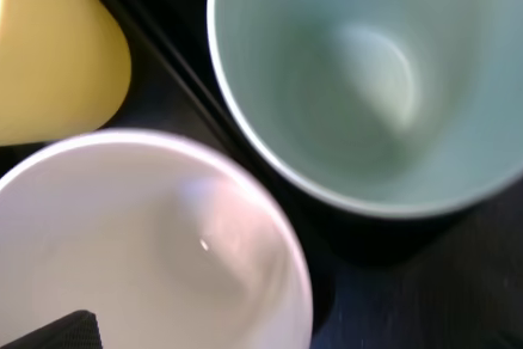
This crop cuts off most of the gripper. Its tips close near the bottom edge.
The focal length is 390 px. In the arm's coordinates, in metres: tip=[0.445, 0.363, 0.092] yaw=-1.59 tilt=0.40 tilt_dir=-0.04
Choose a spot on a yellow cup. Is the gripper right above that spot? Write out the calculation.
Yellow cup: at (20, 57)
Where the gripper would land: (290, 271)
Error right in the image ≈ -0.060 m
Error up in the image ≈ 0.067 m
Image right, in the arm's axes = (cos(yaw), sin(yaw)) = (cos(-1.59), sin(-1.59)) = (-0.019, -1.000)
Image up, in the arm's axes = (-sin(yaw), cos(yaw)) = (1.000, -0.019)
Move = error right × image right + error up × image up = -0.060 × (-0.019, -1.000) + 0.067 × (1.000, -0.019) = (0.068, 0.059) m
Goal = tip + move = (0.445, 0.363) + (0.068, 0.059) = (0.513, 0.422) m
Length of the move = √(0.068² + 0.059²) = 0.090 m
Lined up (within 0.02 m)? 0.090 ≥ 0.02, so no
